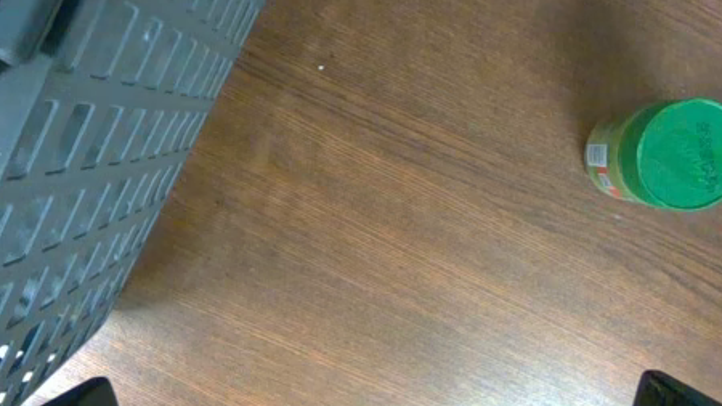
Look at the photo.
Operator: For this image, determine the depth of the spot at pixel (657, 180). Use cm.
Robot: Close to 30.0 centimeters.
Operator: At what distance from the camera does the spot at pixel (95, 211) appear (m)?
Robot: The depth is 0.254 meters.
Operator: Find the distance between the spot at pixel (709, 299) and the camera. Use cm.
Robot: Depth: 38.4 centimeters.
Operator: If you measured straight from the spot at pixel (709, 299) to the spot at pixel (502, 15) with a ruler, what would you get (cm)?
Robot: Straight line: 26.7 centimeters.
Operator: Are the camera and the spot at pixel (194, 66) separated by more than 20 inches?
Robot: No
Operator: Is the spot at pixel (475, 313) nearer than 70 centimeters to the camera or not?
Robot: Yes
